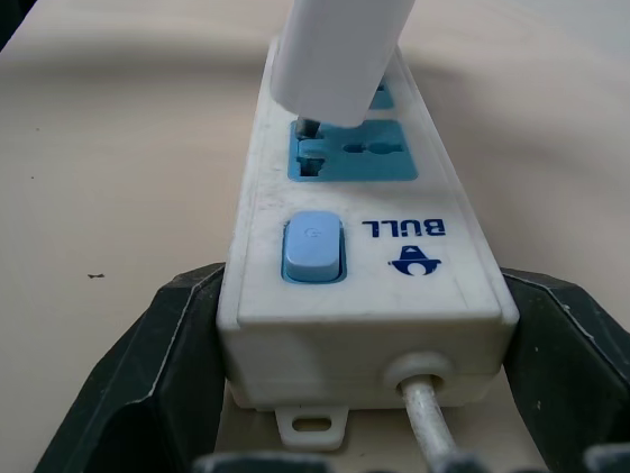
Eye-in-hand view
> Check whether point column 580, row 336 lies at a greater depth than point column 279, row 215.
Nope.
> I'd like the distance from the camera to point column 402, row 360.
It's 0.082 meters away.
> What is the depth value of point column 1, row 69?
0.206 meters or so.
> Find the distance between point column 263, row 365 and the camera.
Point column 263, row 365 sits about 0.082 meters away.
